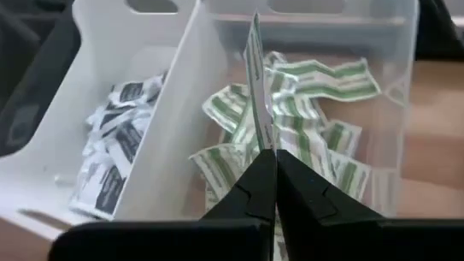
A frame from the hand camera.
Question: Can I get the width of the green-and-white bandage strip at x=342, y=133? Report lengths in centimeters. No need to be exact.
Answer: 3 centimeters.

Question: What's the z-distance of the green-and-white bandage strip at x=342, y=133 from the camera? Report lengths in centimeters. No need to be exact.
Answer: 20 centimeters.

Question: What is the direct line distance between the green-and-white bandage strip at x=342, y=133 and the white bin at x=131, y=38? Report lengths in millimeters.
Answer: 237 millimeters.

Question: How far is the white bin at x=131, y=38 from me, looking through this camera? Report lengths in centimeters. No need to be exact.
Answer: 30 centimeters.

